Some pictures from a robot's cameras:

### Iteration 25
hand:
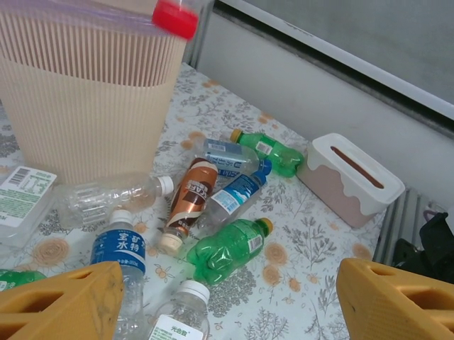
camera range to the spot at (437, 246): 40.9 centimetres
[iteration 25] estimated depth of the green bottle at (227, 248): 36.3 centimetres
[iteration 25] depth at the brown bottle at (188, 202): 41.9 centimetres

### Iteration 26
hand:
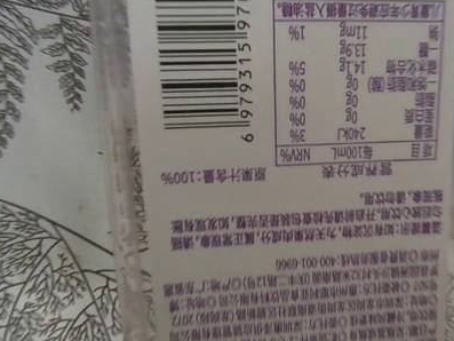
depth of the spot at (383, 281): 7.6 centimetres
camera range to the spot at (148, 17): 7.0 centimetres
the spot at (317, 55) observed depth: 7.0 centimetres

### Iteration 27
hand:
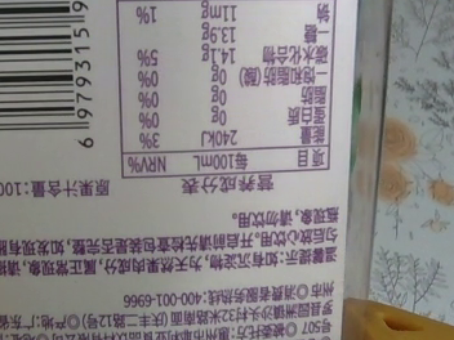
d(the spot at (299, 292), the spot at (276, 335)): 0.7 centimetres
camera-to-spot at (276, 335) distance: 7.3 centimetres

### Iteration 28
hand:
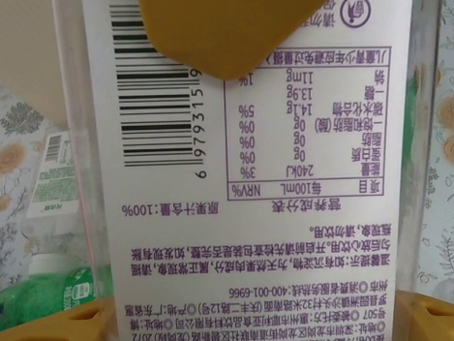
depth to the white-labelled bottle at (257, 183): 6.4 centimetres

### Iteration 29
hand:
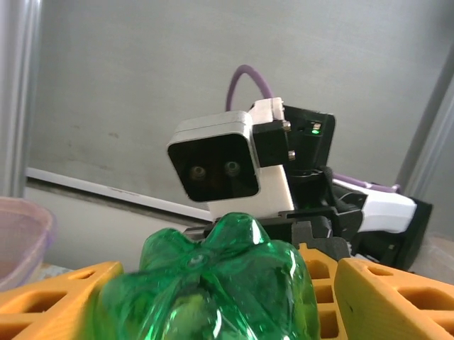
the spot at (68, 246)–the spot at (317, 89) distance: 87.1 centimetres
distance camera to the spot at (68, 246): 86.6 centimetres

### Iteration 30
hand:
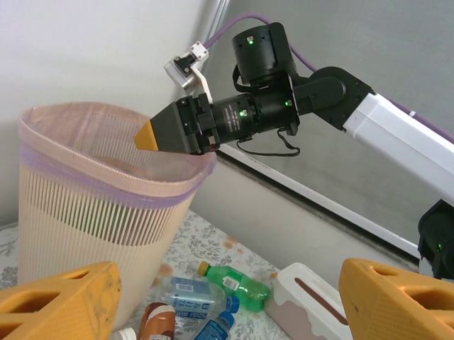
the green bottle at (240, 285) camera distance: 58.2 centimetres
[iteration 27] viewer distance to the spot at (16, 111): 5.8 centimetres
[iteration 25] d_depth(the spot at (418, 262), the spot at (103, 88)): 13.2 centimetres
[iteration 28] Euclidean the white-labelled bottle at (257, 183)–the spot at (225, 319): 2.5 centimetres
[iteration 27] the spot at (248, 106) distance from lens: 6.4 centimetres
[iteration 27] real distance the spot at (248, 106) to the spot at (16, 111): 2.9 centimetres
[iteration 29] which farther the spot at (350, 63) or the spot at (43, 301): The spot at (350, 63)
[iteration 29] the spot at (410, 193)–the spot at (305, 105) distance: 37.3 centimetres
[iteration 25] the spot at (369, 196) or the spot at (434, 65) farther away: The spot at (434, 65)
